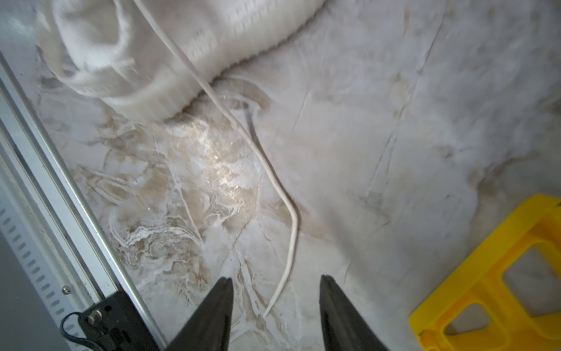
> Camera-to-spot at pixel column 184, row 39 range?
About 12.5 cm
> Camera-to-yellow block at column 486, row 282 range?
About 13.8 cm
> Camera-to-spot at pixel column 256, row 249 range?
About 18.1 cm
